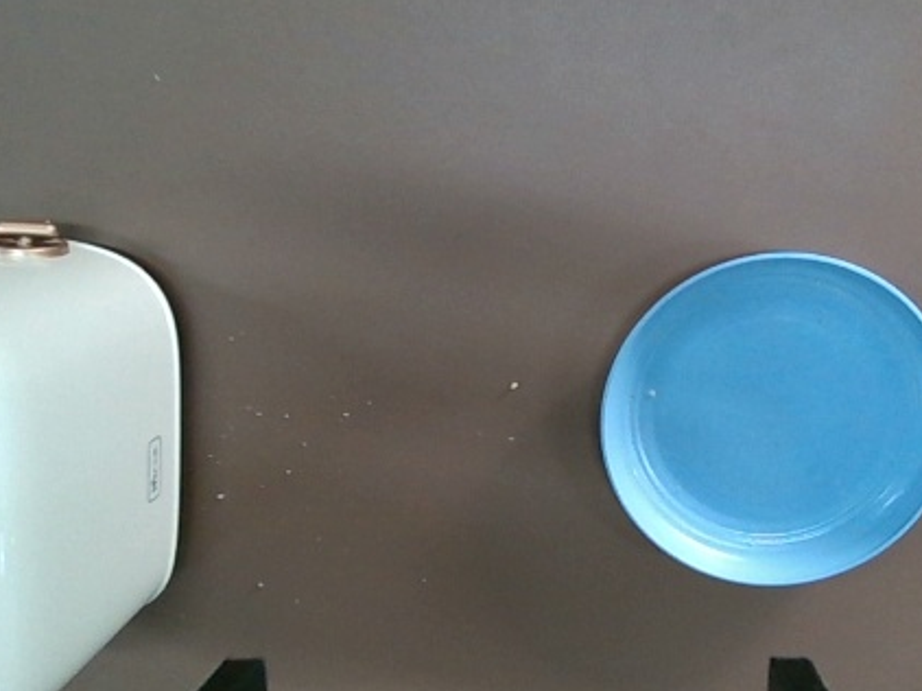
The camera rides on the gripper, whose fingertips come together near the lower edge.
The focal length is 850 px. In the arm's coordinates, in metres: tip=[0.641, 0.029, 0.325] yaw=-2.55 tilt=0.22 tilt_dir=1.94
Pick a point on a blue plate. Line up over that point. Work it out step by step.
Blue plate: at (778, 401)
Going straight down, the gripper lands at: (583, 290)
Offset right in the picture ≈ 0.112 m
Offset up in the picture ≈ -0.066 m
Picture right, in the arm's axes = (cos(yaw), sin(yaw)) = (cos(-2.55), sin(-2.55)) = (-0.830, -0.558)
Picture up, in the arm's axes = (-sin(yaw), cos(yaw)) = (0.558, -0.830)
Move = offset right × picture right + offset up × picture up = 0.112 × (-0.830, -0.558) + (-0.066) × (0.558, -0.830) = (-0.130, -0.008) m
Target = tip + move = (0.641, 0.029) + (-0.130, -0.008) = (0.511, 0.021) m
Distance to move = √((-0.130)² + (-0.008)²) = 0.130 m
Lined up to begin with (within 0.02 m)? 0.130 ≥ 0.02, so no
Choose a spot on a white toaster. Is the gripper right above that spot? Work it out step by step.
White toaster: at (22, 344)
Going straight down, the gripper lands at: (583, 290)
Offset right in the picture ≈ -0.240 m
Offset up in the picture ≈ 0.009 m (measured parallel to the ground, though from here the point appears below the landing spot)
Picture right, in the arm's axes = (cos(yaw), sin(yaw)) = (cos(-2.55), sin(-2.55)) = (-0.830, -0.558)
Picture up, in the arm's axes = (-sin(yaw), cos(yaw)) = (0.558, -0.830)
Move = offset right × picture right + offset up × picture up = -0.240 × (-0.830, -0.558) + 0.009 × (0.558, -0.830) = (0.204, 0.126) m
Target = tip + move = (0.641, 0.029) + (0.204, 0.126) = (0.845, 0.155) m
Distance to move = √(0.204² + 0.126²) = 0.240 m
Lined up (within 0.02 m)? 0.240 ≥ 0.02, so no
